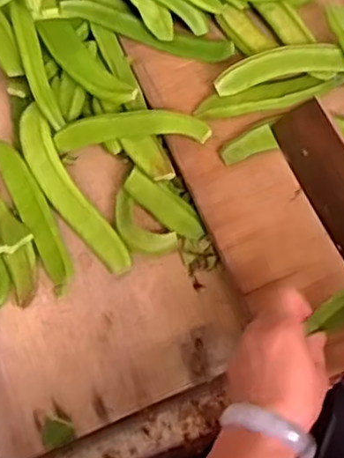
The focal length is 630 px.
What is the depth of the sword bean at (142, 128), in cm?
61.7
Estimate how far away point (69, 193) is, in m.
0.597
